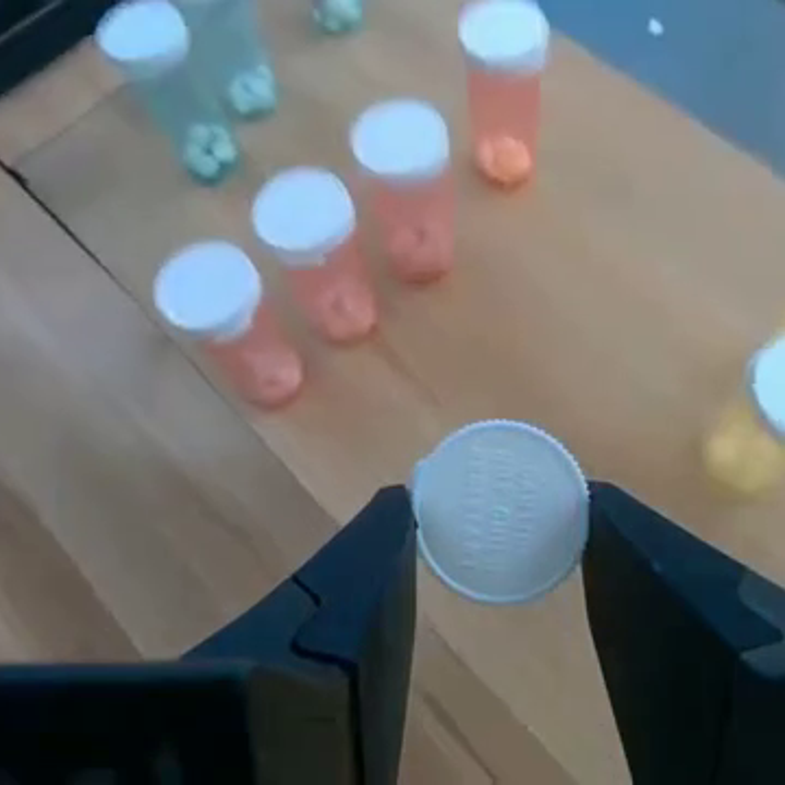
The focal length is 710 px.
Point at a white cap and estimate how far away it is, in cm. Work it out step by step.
Location: (500, 511)
Edge pixels: (499, 419), (499, 602)
Apparent size = 602 - 419 = 183 px
Real size ≈ 2.5 cm
Depth = focal length * real size / apparent size = 710 * 2.5 / 183 = 9.7 cm
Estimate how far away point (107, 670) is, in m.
0.036
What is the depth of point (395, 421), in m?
0.231
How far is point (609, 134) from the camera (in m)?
0.269
